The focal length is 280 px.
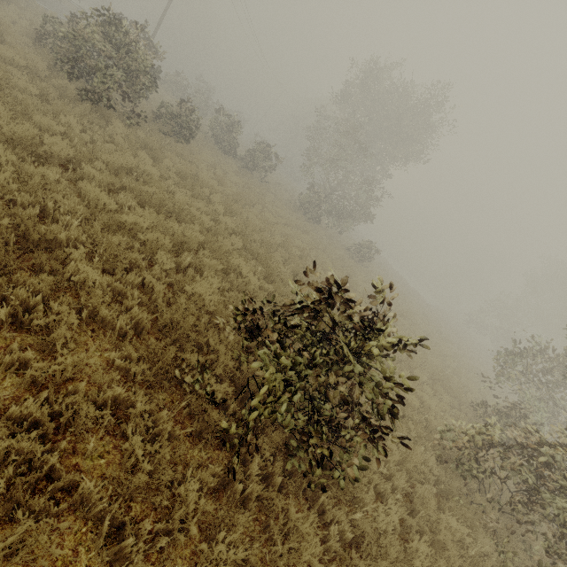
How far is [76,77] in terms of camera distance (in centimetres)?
1018

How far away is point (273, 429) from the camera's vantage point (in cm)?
446

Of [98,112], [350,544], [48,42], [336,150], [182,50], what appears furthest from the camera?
[182,50]

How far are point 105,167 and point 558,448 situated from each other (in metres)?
12.1

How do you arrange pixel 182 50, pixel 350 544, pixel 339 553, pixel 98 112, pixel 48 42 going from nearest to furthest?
pixel 339 553
pixel 350 544
pixel 98 112
pixel 48 42
pixel 182 50

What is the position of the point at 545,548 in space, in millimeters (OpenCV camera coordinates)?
(4675, 4738, 5062)

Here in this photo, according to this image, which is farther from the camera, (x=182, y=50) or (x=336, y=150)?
(x=182, y=50)

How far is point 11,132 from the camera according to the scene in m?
5.75

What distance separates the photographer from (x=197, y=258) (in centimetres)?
718

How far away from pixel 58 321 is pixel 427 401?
32.8 feet

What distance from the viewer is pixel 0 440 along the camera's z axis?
7.48 ft

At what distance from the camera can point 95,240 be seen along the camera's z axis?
17.2 feet

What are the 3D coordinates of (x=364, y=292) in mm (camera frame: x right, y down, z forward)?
(4559, 523, 15945)

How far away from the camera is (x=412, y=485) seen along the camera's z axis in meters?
6.12

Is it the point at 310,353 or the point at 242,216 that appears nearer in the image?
the point at 310,353

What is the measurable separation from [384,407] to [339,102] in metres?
25.1

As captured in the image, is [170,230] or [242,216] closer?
[170,230]

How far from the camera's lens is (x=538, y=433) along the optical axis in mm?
6254

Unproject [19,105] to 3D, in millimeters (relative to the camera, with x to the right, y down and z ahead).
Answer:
(-6402, -4315, 6887)

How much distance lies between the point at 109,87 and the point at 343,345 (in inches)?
512

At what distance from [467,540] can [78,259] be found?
8.26 meters

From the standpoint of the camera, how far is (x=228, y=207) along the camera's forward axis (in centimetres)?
1195
